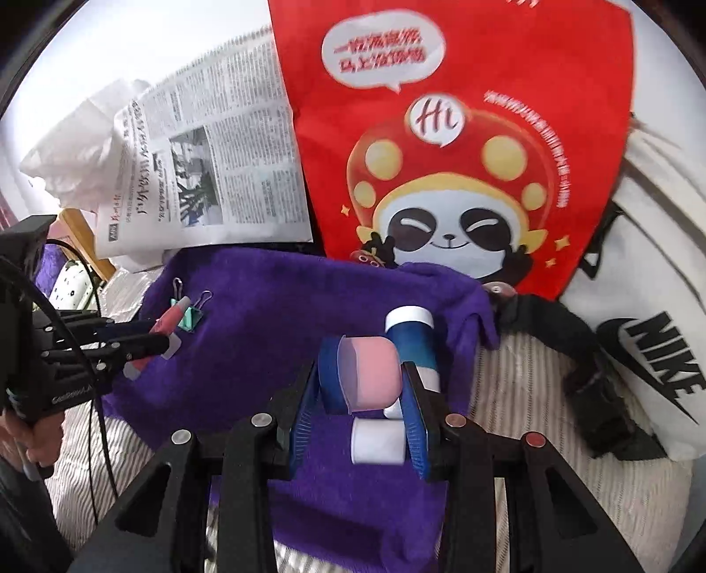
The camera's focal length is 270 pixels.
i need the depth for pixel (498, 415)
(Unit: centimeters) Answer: 16.7 centimeters
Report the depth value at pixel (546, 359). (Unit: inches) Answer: 7.3 inches
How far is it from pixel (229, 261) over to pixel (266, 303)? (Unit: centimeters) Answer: 7.0 centimeters
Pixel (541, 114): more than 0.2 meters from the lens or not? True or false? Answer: false
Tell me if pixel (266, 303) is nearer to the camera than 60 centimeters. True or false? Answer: true
